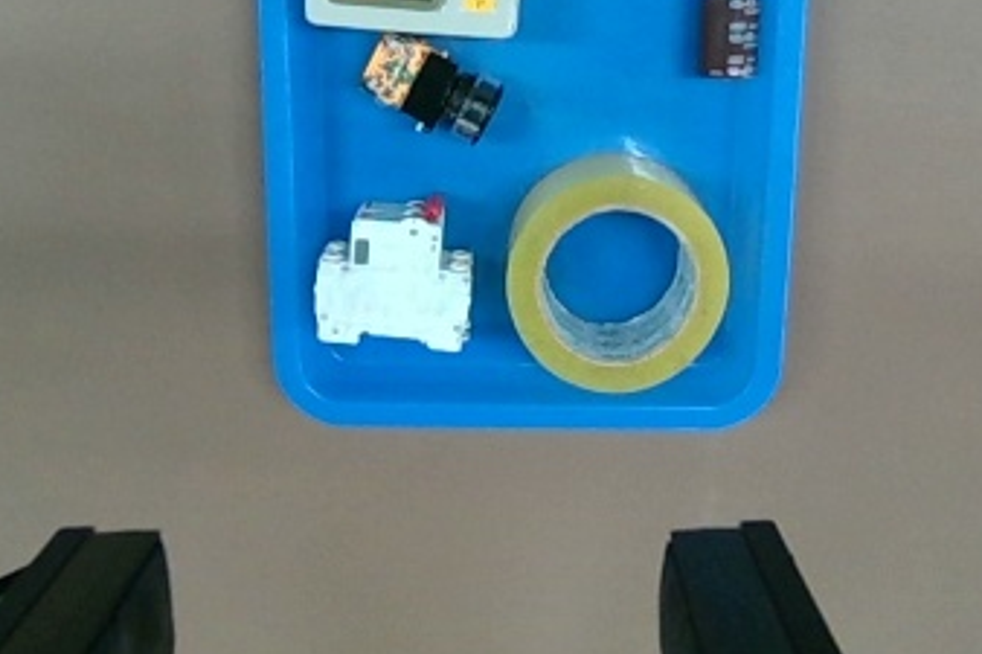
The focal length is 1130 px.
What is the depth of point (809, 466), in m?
0.629
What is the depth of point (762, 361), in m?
0.583
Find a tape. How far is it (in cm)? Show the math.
Pixel: (631, 353)
Edges: (617, 155), (617, 390)
Apparent size = 390 - 155 = 235 px
True size: about 11.8 cm
Depth = focal length * true size / apparent size = 1130 * 11.8 / 235 = 56.7 cm
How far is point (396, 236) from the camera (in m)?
0.564
